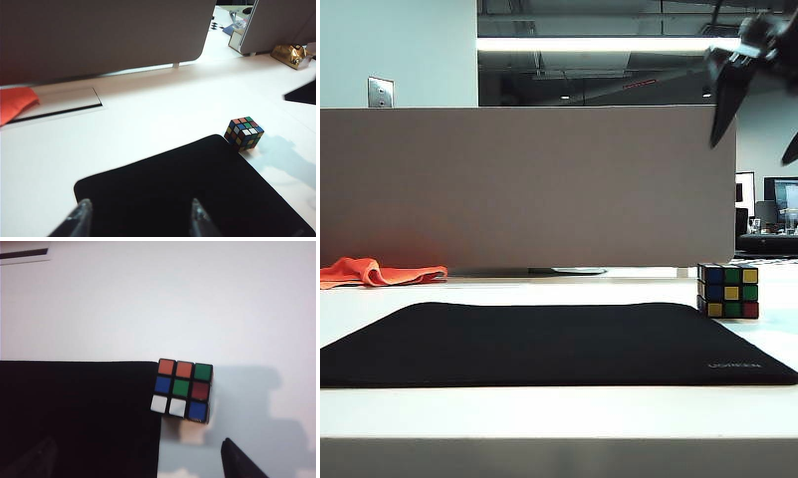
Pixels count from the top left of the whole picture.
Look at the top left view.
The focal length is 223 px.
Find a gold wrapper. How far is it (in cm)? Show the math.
Location: (289, 51)
Edges: (286, 64), (296, 45)
Size in the image = √((296 − 286)² + (64 − 45)²) = 21 px
Actual size ≈ 8.9 cm
Depth = focal length × actual size / size in the image = 223 × 8.9 / 21 = 94.5 cm
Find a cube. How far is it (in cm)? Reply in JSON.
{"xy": [243, 133], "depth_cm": 51.3}
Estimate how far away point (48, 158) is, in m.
0.456
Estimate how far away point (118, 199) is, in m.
0.410
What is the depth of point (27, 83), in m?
0.632
